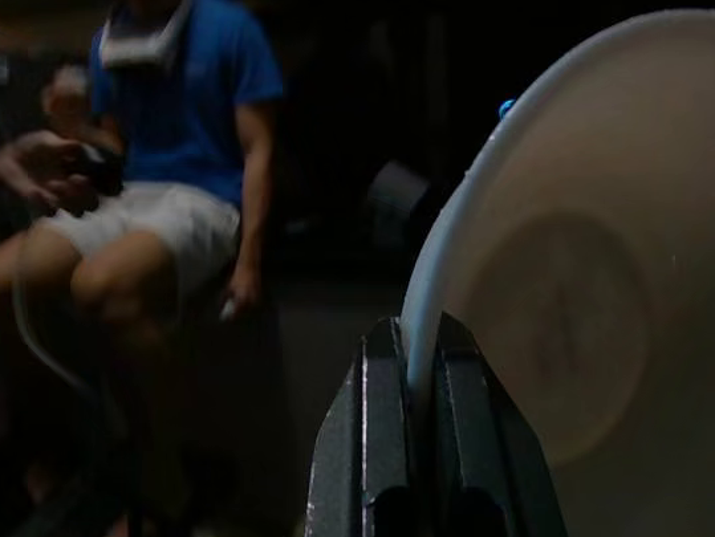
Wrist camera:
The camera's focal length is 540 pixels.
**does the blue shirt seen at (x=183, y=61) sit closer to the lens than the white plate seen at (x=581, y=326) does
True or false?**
False.

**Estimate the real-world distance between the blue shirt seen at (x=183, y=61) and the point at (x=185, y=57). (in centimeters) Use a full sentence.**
The blue shirt seen at (x=183, y=61) and the point at (x=185, y=57) sit about 0.8 centimeters from each other.

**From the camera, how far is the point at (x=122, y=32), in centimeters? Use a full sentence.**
The point at (x=122, y=32) sits 105.8 centimeters from the camera.

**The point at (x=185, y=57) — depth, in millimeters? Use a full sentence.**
The point at (x=185, y=57) sits 1039 millimeters from the camera.

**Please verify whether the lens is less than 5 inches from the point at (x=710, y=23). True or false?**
True.

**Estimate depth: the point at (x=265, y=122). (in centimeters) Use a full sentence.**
The distance from the camera to the point at (x=265, y=122) is 105.9 centimeters.

